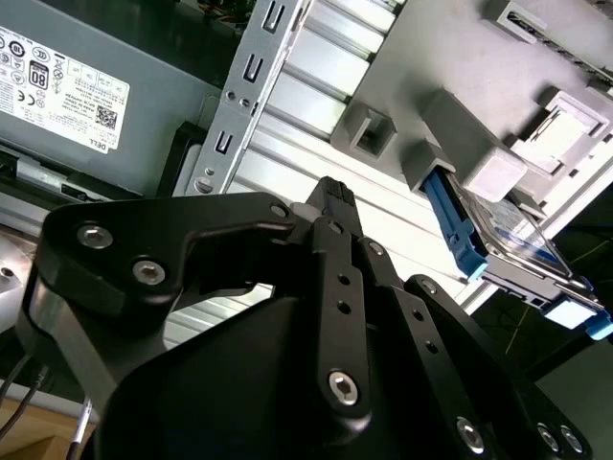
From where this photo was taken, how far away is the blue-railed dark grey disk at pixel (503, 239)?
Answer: 25.9 cm
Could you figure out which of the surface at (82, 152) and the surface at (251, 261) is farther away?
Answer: the surface at (82, 152)
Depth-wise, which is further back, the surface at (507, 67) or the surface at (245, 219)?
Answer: the surface at (507, 67)
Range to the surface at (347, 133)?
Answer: 35.2 cm
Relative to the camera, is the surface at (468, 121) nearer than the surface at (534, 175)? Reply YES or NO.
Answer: YES
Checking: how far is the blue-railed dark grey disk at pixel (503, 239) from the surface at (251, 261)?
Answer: 21.3 cm
